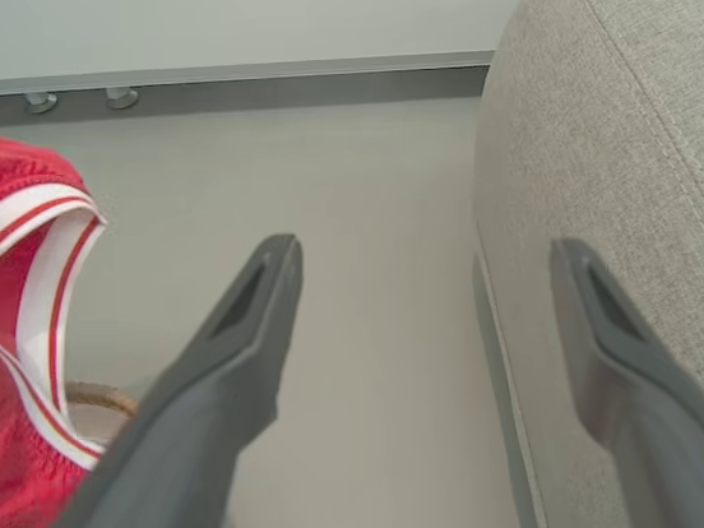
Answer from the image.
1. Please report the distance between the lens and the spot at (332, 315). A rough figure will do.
Roughly 60cm.
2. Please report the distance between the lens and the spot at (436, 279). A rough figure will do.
Roughly 62cm.
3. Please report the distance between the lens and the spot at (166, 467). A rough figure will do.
Roughly 7cm.
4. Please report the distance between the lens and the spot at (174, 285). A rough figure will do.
Roughly 64cm.
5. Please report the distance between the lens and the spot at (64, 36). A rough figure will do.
Roughly 70cm.
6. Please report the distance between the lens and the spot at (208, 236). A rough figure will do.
Roughly 68cm.
